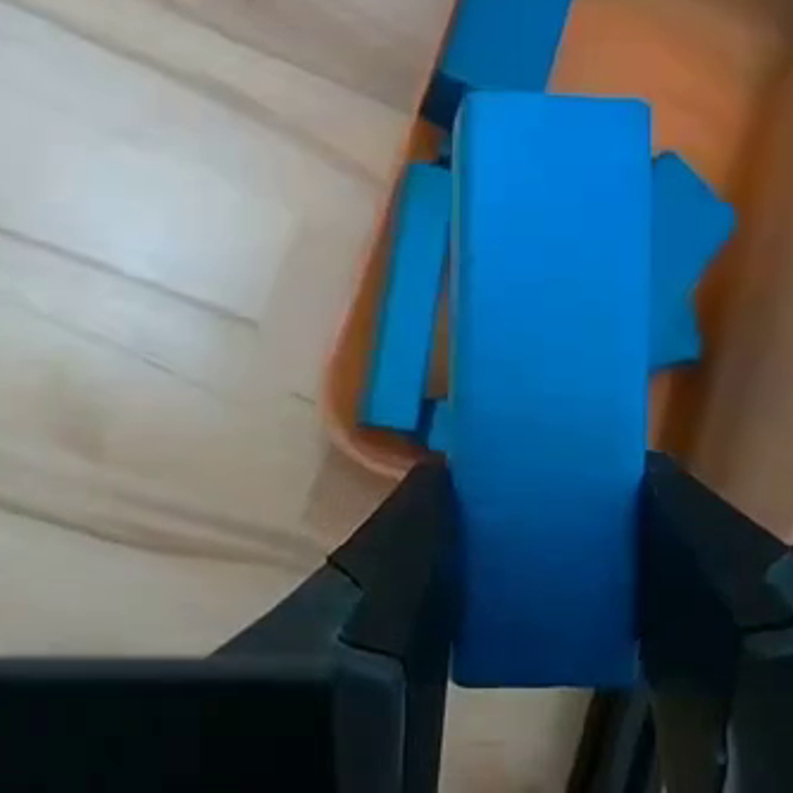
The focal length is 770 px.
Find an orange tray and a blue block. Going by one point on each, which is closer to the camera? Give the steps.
Orange tray: at (748, 29), depth ≈ 27.6 cm
Blue block: at (553, 151), depth ≈ 9.3 cm
Compare the depths: 9.3 < 27.6
Answer: blue block
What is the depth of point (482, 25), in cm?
20.9
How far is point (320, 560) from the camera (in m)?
0.23
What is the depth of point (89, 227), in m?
0.22
